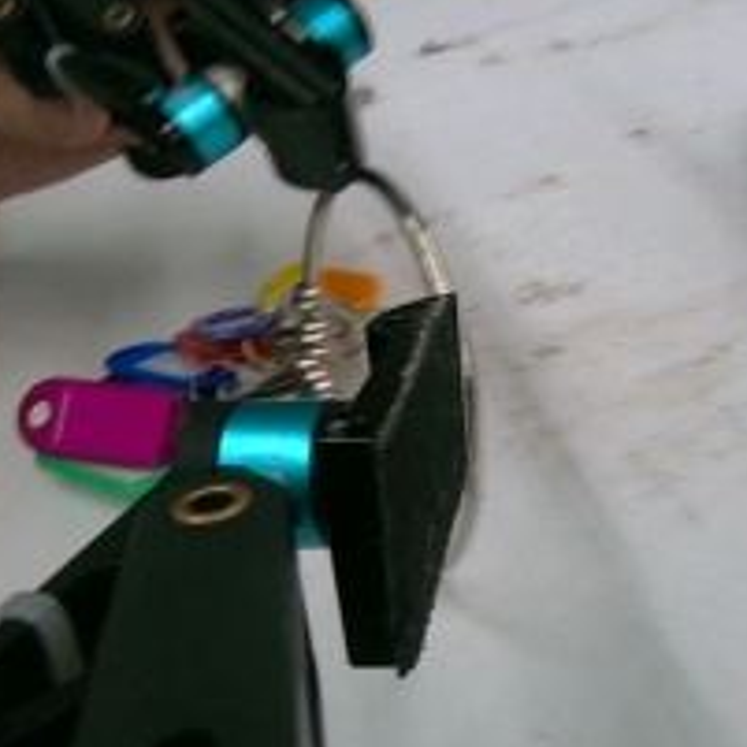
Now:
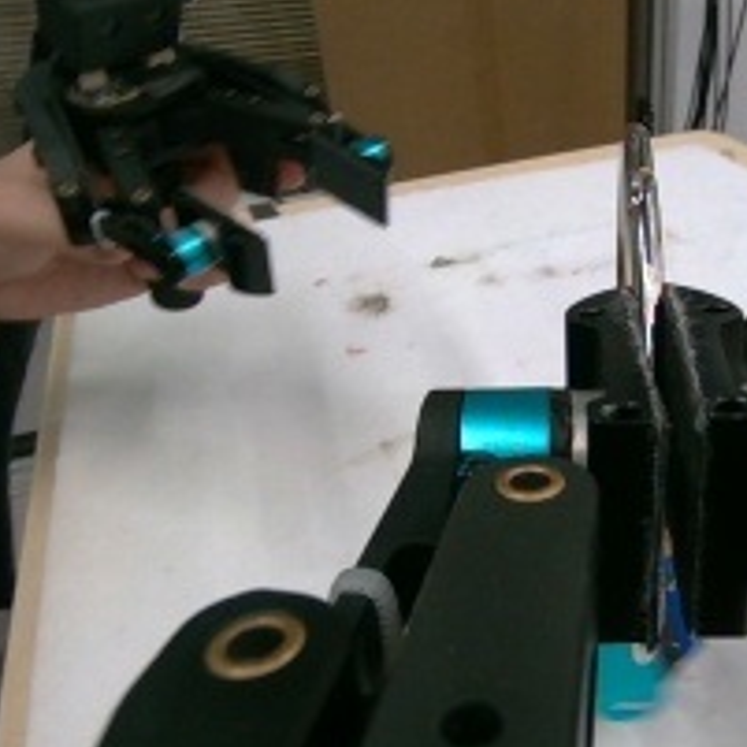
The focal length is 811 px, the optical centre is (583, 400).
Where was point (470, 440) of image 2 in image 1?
moved
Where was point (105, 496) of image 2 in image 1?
[47, 325]
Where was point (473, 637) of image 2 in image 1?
on the gripper
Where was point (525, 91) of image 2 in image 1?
out of view
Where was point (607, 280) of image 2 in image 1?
[634, 48]
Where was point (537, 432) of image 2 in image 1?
moved
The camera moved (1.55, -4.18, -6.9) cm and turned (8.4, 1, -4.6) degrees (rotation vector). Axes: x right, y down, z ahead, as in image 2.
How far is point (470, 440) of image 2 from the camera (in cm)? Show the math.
Match in image 1: it moved, so can't triangulate
Depth: about 9.0 cm
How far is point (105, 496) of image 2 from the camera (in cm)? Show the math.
Match in image 1: (47, 325)
Lens distortion: small
With the camera's turn undone = (47, 325) rotated by (-8.4, -1, 4.6) degrees = (33, 400)
Parallax in y = 400 - 496 = -96 px
Pixels from centre = 400 - 400 = 0 px
Depth = (focal length * move down - pixels from centre * move ahead) / parallax = (811 * (-4.18) - 0 * (-6.9)) / (-96) = (-3389.98 - 0) / (-96) = -3389.98 / (-96) = 35.3 cm
